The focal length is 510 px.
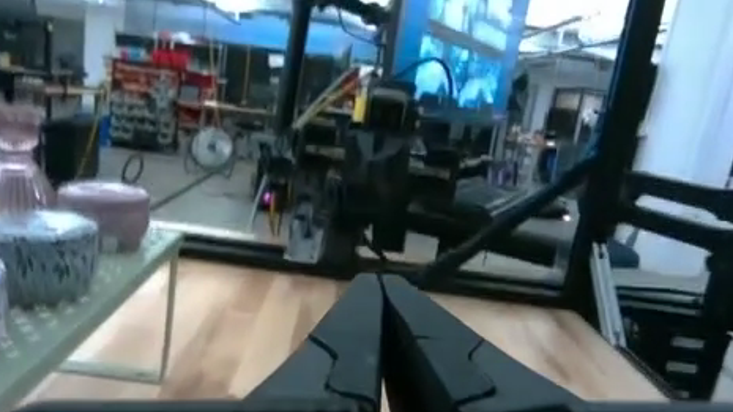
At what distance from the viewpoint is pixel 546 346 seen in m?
0.485

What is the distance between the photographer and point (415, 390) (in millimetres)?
77

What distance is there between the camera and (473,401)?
0.193 ft

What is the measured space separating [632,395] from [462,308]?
166 mm

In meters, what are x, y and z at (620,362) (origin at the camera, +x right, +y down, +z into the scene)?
(0.232, 0.143, 0.481)

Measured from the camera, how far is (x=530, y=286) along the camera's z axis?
24.17 inches

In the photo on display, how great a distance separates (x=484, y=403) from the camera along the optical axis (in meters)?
0.058

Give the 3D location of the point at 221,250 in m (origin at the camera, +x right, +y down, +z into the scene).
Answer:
(-0.168, 0.051, 0.580)

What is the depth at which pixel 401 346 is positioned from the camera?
0.083 m

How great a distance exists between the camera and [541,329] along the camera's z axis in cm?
51.9

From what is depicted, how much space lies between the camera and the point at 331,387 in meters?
0.060

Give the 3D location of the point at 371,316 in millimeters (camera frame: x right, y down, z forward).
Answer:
(1, 18, 84)

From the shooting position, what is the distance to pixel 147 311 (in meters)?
0.435
